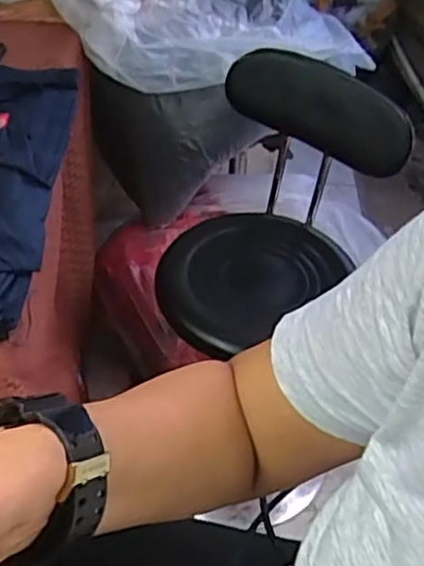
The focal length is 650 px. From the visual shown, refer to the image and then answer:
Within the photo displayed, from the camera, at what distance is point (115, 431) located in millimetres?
304

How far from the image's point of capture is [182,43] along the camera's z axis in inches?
46.15

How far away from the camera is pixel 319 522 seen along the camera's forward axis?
352 mm

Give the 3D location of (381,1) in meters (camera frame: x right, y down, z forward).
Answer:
(0.610, -1.014, 2.296)

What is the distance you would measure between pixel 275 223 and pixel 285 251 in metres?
0.067

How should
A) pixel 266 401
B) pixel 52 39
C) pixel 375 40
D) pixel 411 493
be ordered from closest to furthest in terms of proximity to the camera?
pixel 411 493 → pixel 266 401 → pixel 52 39 → pixel 375 40

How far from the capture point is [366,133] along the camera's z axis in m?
1.055

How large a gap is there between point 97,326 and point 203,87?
51.8 cm

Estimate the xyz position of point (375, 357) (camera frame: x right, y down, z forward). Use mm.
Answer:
(76, 34, 308)

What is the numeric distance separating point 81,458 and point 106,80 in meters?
1.106

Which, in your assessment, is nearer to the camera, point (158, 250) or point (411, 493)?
point (411, 493)

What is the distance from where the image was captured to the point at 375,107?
3.433ft

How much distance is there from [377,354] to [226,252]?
77.1 centimetres

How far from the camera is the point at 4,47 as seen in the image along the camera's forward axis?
1129 millimetres

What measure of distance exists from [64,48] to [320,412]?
1012 mm

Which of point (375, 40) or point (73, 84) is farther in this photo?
point (375, 40)

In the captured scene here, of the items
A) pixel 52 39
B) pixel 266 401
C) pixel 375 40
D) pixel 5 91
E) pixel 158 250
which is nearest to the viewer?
pixel 266 401

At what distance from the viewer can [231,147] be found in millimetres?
1228

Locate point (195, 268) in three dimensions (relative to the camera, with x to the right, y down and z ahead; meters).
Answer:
(-0.026, -0.024, 1.039)

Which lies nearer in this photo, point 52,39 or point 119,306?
point 52,39

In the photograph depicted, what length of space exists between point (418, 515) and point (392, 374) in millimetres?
61

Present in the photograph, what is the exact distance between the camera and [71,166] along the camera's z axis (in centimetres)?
118.5

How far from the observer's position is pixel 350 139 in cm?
106.3
